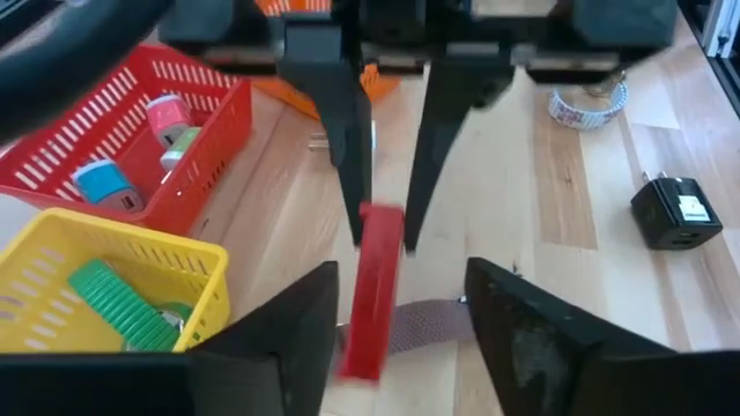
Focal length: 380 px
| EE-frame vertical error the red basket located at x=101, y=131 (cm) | up: 1.7 |
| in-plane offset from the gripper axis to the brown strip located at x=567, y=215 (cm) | right: 12.9, down: 3.9 |
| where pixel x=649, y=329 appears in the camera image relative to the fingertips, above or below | below |
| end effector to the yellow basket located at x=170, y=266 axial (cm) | 8.6 |
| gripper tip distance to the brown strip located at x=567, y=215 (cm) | 20.5 |
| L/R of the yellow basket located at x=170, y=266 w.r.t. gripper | left |
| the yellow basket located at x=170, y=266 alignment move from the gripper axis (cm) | left: 12.2, down: 4.3 |
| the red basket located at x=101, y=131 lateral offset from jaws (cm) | left: 21.5 |
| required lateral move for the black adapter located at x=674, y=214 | right |
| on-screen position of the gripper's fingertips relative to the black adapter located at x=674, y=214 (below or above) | below |
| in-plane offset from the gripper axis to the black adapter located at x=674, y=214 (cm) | right: 17.8, down: 2.5 |
